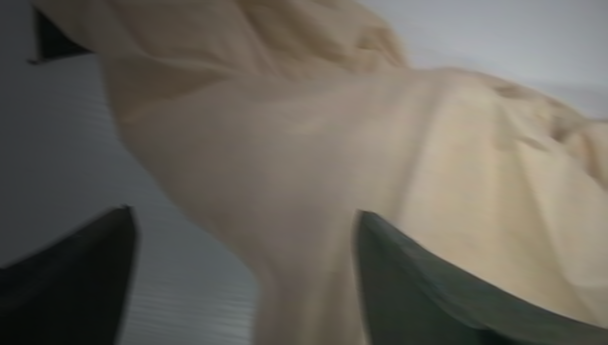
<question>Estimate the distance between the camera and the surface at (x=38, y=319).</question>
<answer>about 0.082 metres</answer>
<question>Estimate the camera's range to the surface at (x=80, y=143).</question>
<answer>about 0.366 metres</answer>
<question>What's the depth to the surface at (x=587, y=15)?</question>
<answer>about 0.423 metres</answer>
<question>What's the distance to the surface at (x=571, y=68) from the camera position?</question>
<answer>about 0.421 metres</answer>
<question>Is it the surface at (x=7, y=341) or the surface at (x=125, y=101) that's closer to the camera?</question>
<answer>the surface at (x=7, y=341)</answer>
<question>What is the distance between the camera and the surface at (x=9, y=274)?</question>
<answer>about 0.091 metres</answer>
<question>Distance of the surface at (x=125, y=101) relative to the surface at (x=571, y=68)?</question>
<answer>about 0.333 metres</answer>
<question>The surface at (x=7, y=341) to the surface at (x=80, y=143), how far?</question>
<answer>about 0.320 metres</answer>
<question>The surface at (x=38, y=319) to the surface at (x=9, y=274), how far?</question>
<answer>about 0.015 metres</answer>
